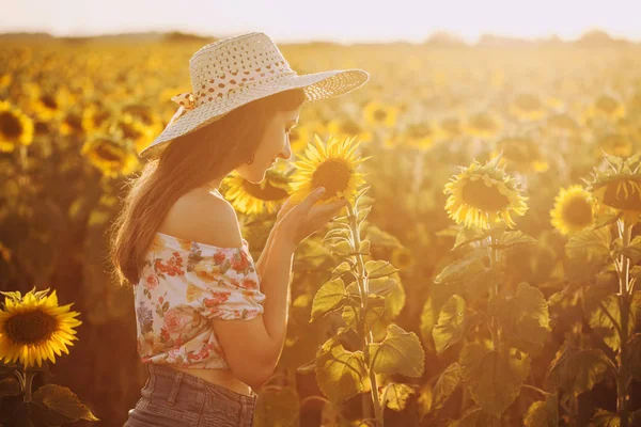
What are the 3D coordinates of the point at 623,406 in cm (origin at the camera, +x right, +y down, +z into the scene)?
(112, 72, 300)

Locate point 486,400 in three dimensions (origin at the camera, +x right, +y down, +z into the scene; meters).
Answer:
(0.56, 0.64, 2.74)

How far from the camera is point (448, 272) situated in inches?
109

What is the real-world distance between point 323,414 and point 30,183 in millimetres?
4710

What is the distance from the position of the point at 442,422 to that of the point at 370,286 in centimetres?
103

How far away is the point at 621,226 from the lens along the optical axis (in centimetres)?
291

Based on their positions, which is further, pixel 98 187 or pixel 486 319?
pixel 98 187

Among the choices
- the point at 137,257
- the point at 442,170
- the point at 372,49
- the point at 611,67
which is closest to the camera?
the point at 137,257

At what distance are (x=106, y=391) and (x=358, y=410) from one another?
1.48m

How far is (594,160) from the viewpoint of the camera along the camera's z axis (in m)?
7.00

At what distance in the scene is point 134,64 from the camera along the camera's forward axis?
28.2 metres

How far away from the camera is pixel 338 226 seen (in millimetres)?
3268

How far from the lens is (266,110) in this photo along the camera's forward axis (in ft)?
8.14

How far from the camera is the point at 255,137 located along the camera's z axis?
8.07 feet

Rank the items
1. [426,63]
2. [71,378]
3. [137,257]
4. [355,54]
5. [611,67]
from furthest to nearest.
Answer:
[355,54] > [426,63] > [611,67] > [71,378] > [137,257]

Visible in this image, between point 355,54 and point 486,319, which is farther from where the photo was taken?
point 355,54

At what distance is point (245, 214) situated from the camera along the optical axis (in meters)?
3.73

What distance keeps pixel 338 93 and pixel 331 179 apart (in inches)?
19.5

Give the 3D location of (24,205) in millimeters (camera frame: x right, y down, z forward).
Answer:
(-2402, -65, 6543)

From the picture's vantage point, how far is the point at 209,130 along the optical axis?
244cm

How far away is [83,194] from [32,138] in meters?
1.08

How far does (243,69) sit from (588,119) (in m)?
7.25

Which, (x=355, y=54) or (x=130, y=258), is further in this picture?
(x=355, y=54)
